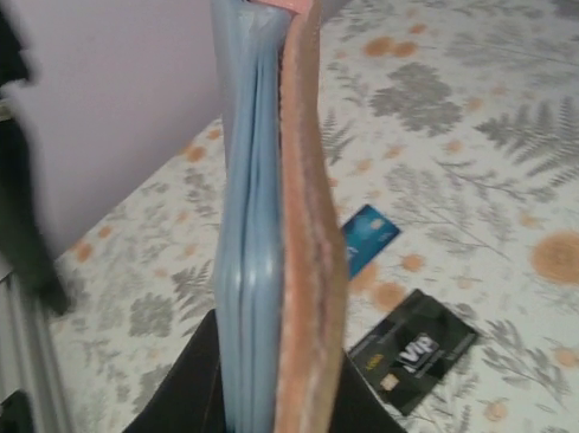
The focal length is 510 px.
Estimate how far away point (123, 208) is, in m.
0.717
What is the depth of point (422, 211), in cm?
48.5
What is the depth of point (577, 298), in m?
0.374
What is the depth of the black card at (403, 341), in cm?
39.3
